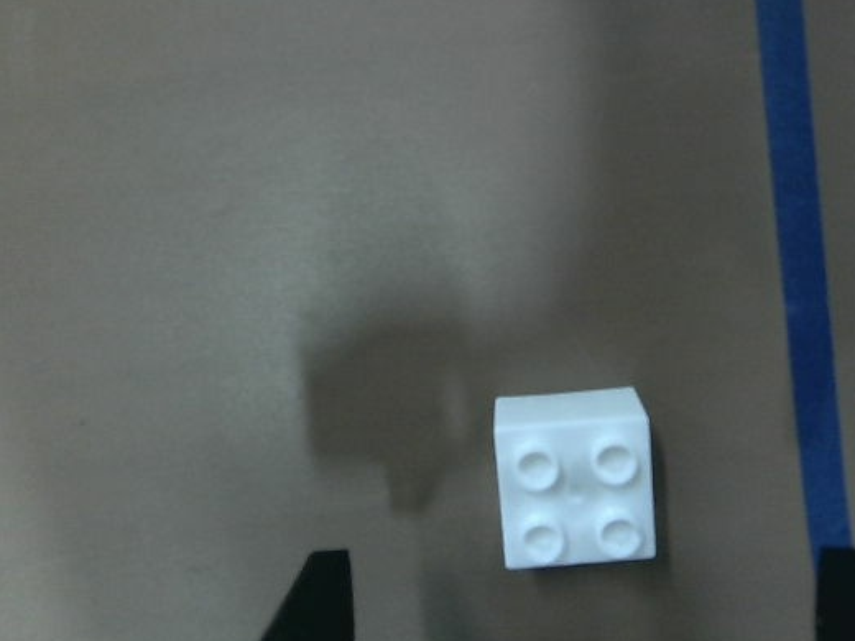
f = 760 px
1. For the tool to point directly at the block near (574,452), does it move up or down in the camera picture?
up
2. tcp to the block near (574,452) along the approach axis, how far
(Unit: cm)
0.8
